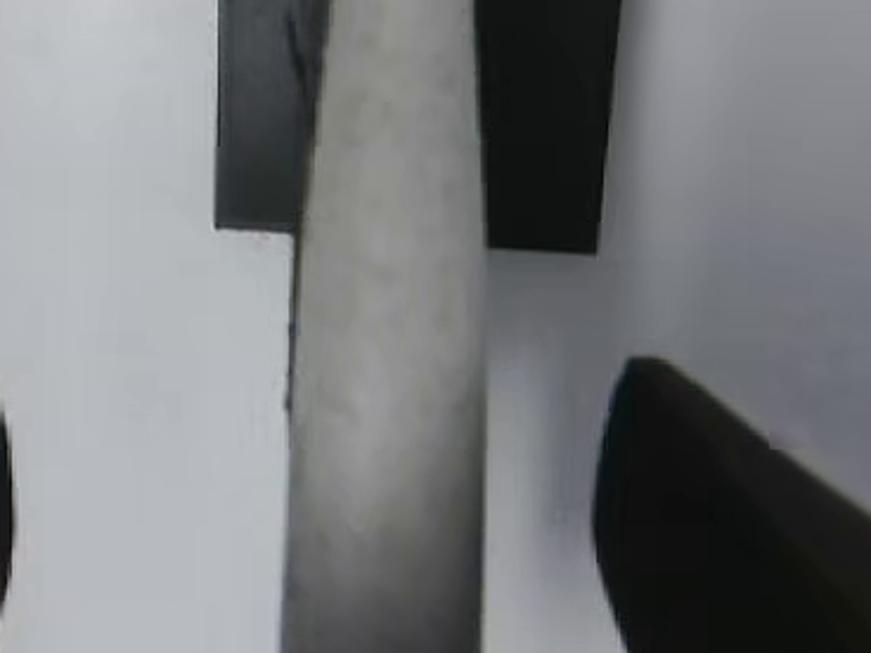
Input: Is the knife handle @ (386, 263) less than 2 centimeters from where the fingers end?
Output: no
